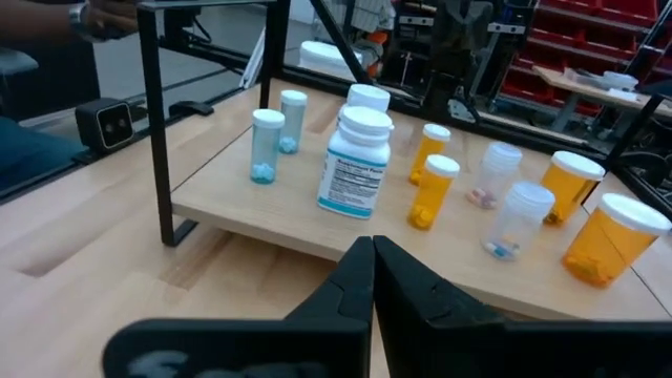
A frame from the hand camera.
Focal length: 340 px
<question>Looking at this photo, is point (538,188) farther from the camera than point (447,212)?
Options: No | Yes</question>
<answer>No</answer>
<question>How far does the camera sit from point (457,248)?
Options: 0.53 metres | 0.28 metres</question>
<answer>0.28 metres</answer>
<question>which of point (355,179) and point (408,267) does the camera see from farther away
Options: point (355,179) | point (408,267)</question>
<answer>point (355,179)</answer>
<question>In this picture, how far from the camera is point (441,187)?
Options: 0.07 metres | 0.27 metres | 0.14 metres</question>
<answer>0.27 metres</answer>
